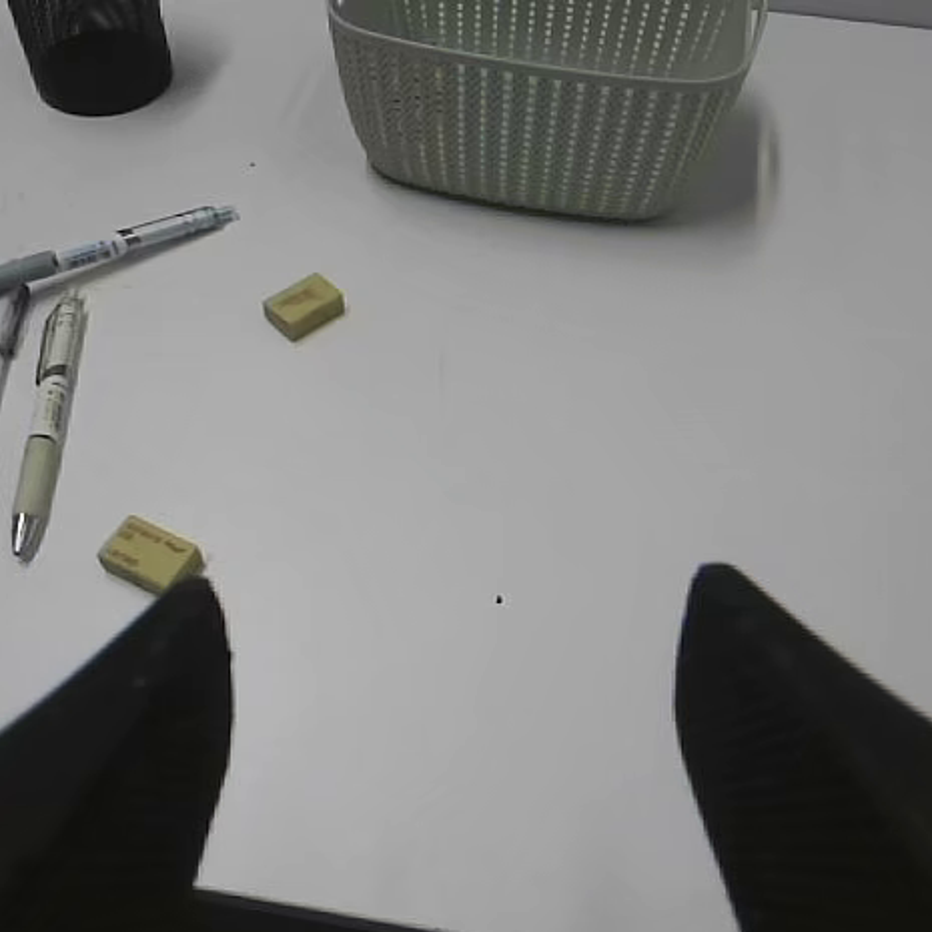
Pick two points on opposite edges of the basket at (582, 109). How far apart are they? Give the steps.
Actual span ~ 18.4 cm
Opposite edges: (349, 110), (728, 110)
Span in the image = 728 - 349 = 379 px
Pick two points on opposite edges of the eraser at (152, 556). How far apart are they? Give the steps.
Actual span ~ 2.2 cm
Opposite edges: (138, 586), (164, 532)
Span in the image = sqrt((164 - 138)**2 + (586 - 532)**2) = 60 px
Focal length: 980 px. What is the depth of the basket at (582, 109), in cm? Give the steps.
Depth = focal length * actual span / span in the image = 980 * 18.4 / 379 = 47.6 cm
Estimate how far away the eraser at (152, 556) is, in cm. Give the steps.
Depth = focal length * actual span / span in the image = 980 * 2.2 / 60 = 35.9 cm
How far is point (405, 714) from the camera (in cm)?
34.5
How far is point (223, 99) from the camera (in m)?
0.57
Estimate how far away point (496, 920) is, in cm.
30.6
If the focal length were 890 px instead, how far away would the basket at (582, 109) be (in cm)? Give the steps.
Depth = focal length * actual span / span in the image = 890 * 18.4 / 379 = 43.2 cm
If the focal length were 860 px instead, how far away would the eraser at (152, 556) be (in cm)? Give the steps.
Depth = focal length * actual span / span in the image = 860 * 2.2 / 60 = 31.5 cm
